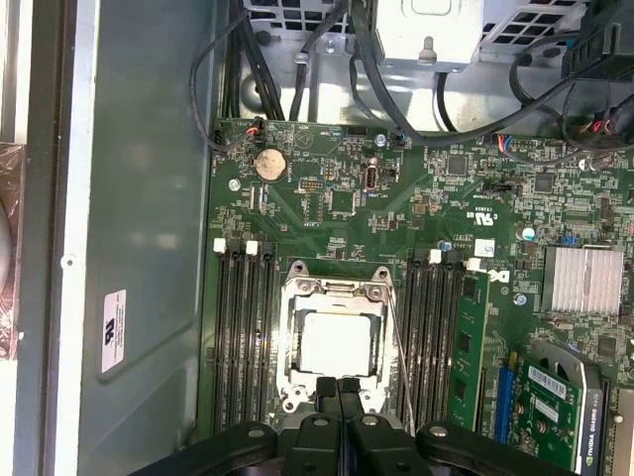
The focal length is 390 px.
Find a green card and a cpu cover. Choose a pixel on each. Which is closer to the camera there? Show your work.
Green card: at (550, 407), depth ≈ 21.2 cm
Cpu cover: at (337, 290), depth ≈ 25.7 cm
Comparison: 21.2 < 25.7
Answer: green card
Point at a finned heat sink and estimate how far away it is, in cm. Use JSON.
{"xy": [584, 281], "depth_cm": 25.0}
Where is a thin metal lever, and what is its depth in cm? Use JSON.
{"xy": [401, 351], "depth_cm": 25.9}
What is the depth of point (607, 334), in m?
0.26
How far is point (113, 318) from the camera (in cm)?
15.4
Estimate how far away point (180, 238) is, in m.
0.22
